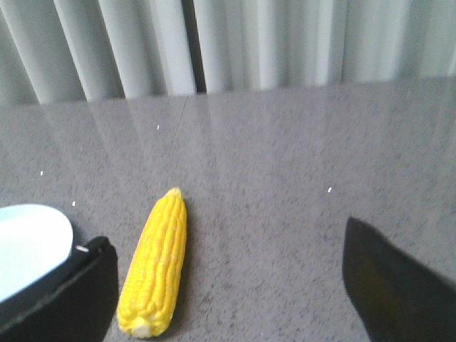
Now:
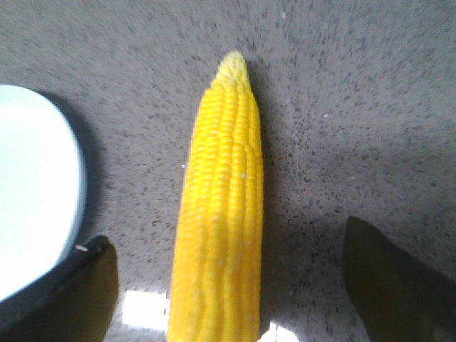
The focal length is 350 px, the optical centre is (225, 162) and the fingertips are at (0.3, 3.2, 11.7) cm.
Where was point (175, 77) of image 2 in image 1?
[140, 206]
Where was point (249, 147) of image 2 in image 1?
[179, 219]
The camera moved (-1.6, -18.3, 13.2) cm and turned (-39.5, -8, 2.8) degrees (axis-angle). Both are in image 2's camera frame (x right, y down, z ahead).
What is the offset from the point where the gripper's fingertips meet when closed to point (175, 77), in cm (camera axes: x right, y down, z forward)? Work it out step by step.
Match in image 1: (140, 206)
Lens distortion: small
Corrected for the turn = (140, 206) rotated by (39.5, 8, -2.8) degrees = (178, -54)
Shift in y = -54 - 77 = -131 px
Pixels from centre = -54 - 162 = -216 px
Depth = (focal length × move down - pixels from centre × move ahead) / shift = (350 × (-18.3) - (-216) × 13.2) / (-131) = (-6405 - (-2851.2)) / (-131) = -3553.8 / (-131) = 27.1 cm
Right of the camera = (x - centre x) × depth / focal length = (175 - 225) × 27.1 / 350 = -3.9 cm
Down from the camera = (y - centre y) × depth / focal length = (77 - 162) × 27.1 / 350 = -6.6 cm
From the fingertips = (right, down, depth) - fingertips = (-3.9, -6.6, 27.1) - (0.3, 3.2, 11.7) = (-4.2, -9.8, 15.4) cm
Between the fingers? no
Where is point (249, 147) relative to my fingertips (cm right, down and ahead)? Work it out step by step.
Match in image 1: (179, 219)
Lens distortion: small
Corrected for the turn = (179, 219) rotated by (39.5, 8, -2.8) degrees = (224, -40)
Shift in y = -40 - 147 = -187 px
Pixels from centre = -40 - 162 = -202 px
Depth = (focal length × move down - pixels from centre × move ahead) / shift = (350 × (-18.3) - (-202) × 13.2) / (-187) = (-6405 - (-2666.4)) / (-187) = -3738.6 / (-187) = 20.0 cm
Right of the camera = (x - centre x) × depth / focal length = (249 - 225) × 20.0 / 350 = 1.4 cm
Down from the camera = (y - centre y) × depth / focal length = (147 - 162) × 20.0 / 350 = -0.9 cm
From the fingertips = (right, down, depth) - fingertips = (1.4, -0.9, 20.0) - (0.3, 3.2, 11.7) = (1.1, -4.1, 8.3) cm
Between the fingers? no
